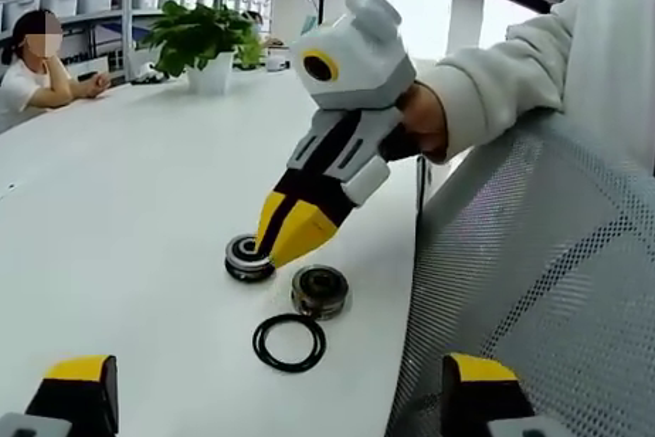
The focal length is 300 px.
- Tell me the width of the bare wheel at column 319, row 290 in the real world. Give it in centimeters. Answer in JSON.
- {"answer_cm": 4.2}
- From where this photo was taken, how far away is the bare wheel at column 319, row 290? Give it in centimeters. Answer in JSON.
- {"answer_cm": 21.5}
